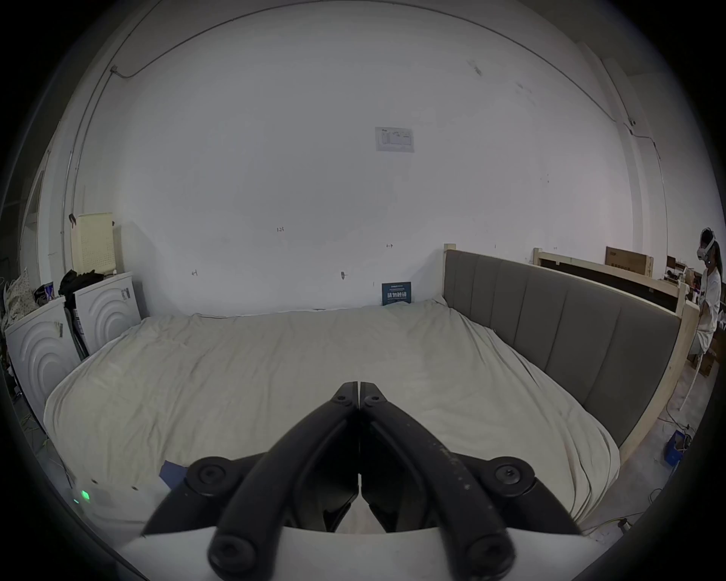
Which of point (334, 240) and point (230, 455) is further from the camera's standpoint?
point (334, 240)

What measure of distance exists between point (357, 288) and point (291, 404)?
2.771 ft

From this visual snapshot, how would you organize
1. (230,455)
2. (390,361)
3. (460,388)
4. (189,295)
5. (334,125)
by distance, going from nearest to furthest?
(230,455) → (460,388) → (390,361) → (334,125) → (189,295)

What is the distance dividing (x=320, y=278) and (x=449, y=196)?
36.17 inches

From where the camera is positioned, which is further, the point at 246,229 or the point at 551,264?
the point at 551,264

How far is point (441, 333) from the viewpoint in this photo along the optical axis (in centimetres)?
79.1

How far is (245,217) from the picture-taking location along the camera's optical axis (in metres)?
1.08

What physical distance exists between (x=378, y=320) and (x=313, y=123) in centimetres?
116.2

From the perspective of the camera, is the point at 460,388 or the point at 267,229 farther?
the point at 267,229

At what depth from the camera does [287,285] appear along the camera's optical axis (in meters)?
1.20

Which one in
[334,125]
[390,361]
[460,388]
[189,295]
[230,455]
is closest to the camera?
[230,455]

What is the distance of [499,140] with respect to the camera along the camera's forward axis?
107.2cm

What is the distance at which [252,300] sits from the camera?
3.939 ft

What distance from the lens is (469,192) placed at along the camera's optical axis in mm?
1160

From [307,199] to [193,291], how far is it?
969mm

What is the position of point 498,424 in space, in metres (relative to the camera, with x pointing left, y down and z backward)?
(-0.300, 0.295, -0.354)

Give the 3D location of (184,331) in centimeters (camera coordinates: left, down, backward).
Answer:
(92.9, 20.7, -84.9)

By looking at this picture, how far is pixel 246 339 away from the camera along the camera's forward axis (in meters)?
0.82

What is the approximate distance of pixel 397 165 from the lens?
42.84 inches

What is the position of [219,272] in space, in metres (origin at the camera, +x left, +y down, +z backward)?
(0.896, -0.116, -1.140)

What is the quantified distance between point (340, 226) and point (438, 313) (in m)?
0.70

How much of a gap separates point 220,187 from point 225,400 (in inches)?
46.43

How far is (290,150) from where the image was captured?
3.311 ft
